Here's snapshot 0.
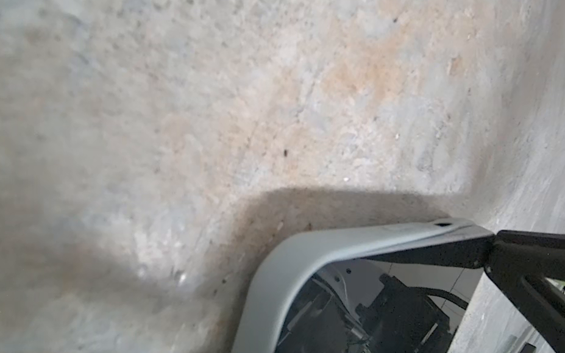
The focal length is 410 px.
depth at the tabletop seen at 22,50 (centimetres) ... 5.2
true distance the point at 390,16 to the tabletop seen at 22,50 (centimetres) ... 9.3
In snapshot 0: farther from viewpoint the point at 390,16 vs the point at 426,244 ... point at 426,244
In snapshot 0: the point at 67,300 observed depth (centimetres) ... 6.5
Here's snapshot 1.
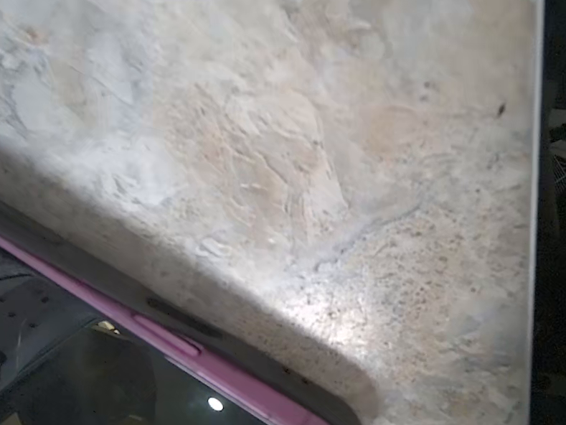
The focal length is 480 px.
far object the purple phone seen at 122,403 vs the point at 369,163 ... purple phone seen at 122,403
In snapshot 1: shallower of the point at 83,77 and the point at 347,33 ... point at 347,33
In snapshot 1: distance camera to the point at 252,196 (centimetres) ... 11.0
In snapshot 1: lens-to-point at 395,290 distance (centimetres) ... 10.2
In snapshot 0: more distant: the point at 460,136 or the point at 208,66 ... point at 460,136
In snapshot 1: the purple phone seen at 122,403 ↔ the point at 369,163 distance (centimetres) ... 8.2
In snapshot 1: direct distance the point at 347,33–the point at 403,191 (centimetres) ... 3.0
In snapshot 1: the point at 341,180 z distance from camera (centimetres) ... 10.2
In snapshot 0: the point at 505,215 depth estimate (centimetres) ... 27.6
